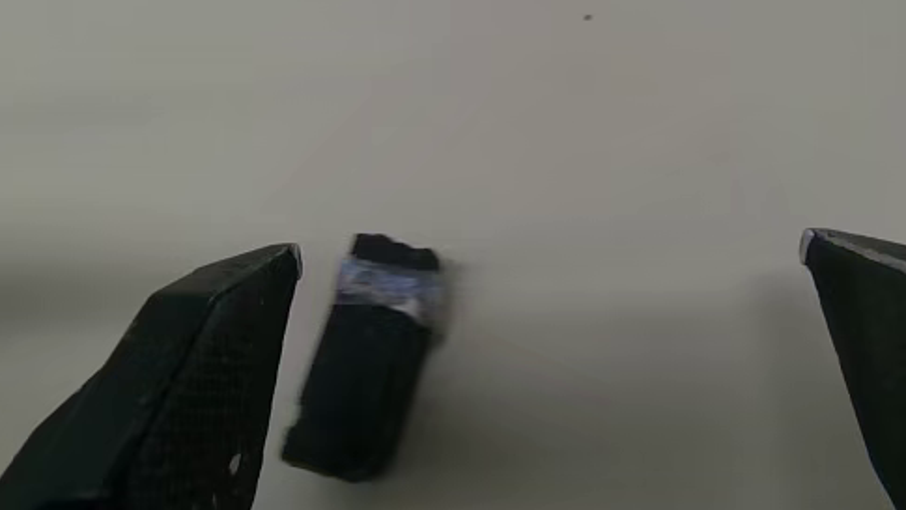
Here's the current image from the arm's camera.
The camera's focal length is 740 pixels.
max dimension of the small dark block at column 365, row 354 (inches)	1.4
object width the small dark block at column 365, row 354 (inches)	0.6
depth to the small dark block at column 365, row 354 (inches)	4.3
